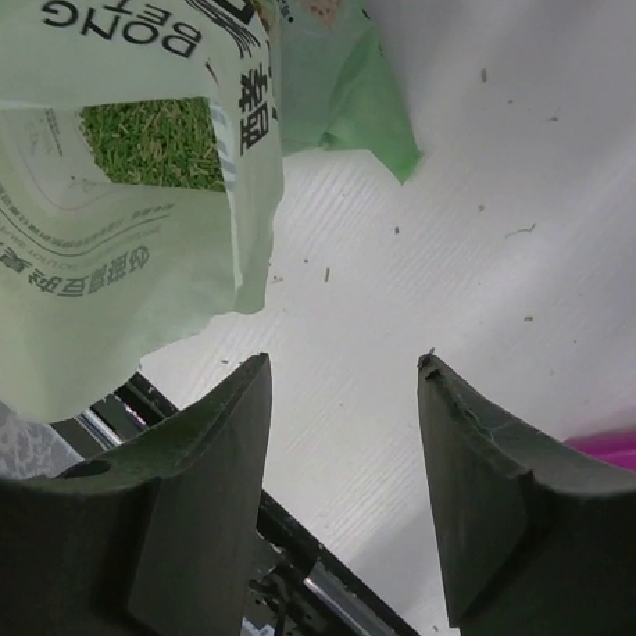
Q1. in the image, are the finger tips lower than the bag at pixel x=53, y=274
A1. Yep

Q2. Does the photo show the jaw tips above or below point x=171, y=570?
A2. Above

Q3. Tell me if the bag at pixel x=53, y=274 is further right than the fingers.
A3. Nope

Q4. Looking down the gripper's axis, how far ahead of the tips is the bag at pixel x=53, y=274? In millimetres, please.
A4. 60 millimetres

